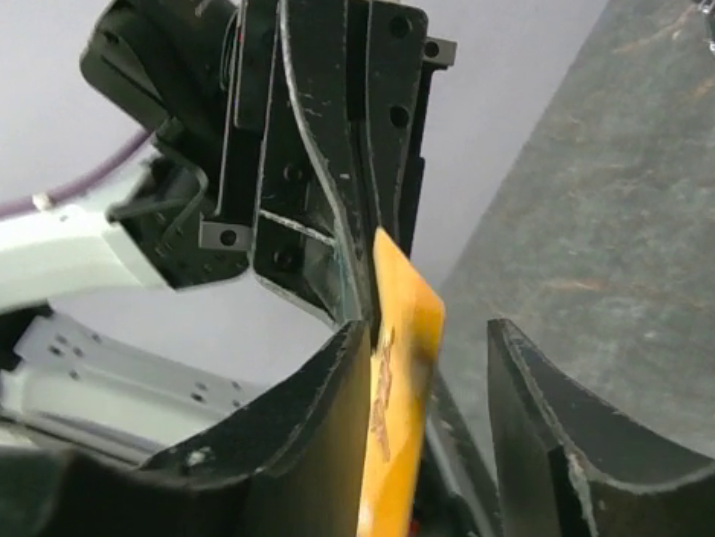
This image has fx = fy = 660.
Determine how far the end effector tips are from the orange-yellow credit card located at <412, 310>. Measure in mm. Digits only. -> 10
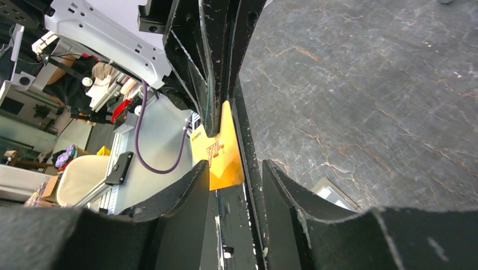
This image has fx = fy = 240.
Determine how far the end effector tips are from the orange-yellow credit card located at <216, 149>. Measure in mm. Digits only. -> 28
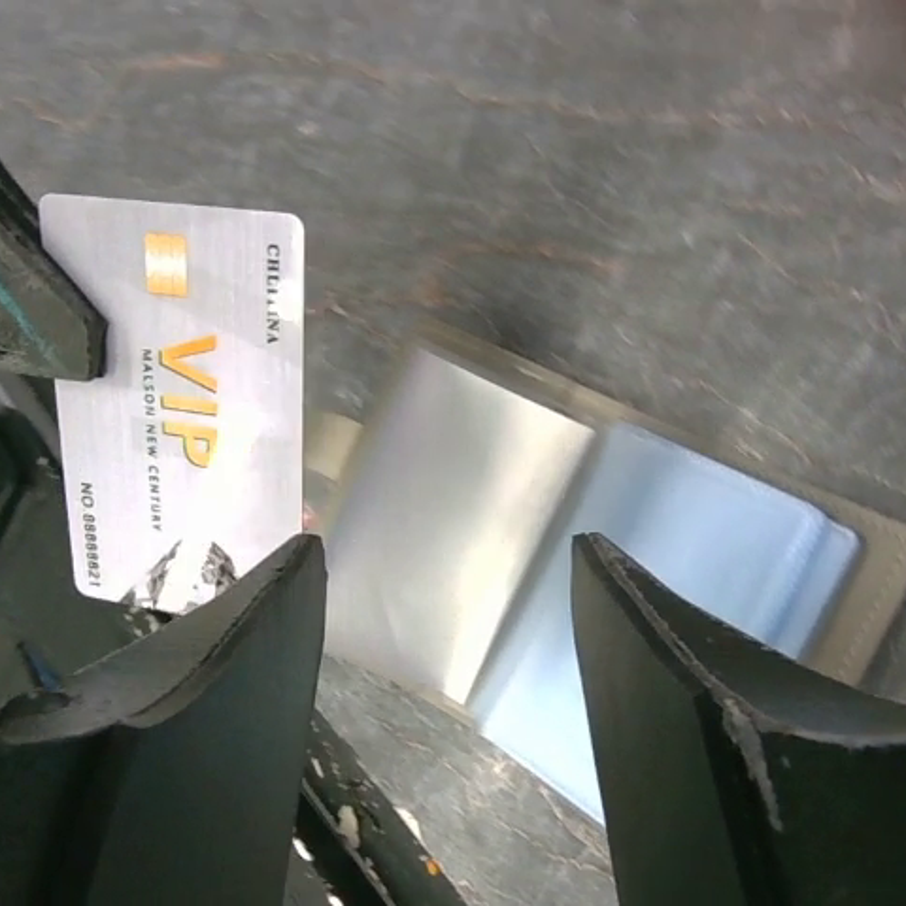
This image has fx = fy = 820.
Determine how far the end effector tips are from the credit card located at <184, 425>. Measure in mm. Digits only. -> 59
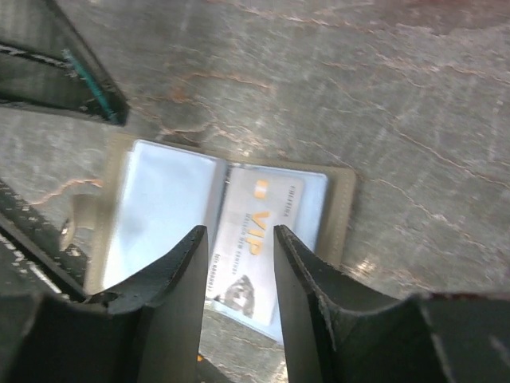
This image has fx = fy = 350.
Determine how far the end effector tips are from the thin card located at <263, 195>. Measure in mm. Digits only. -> 77
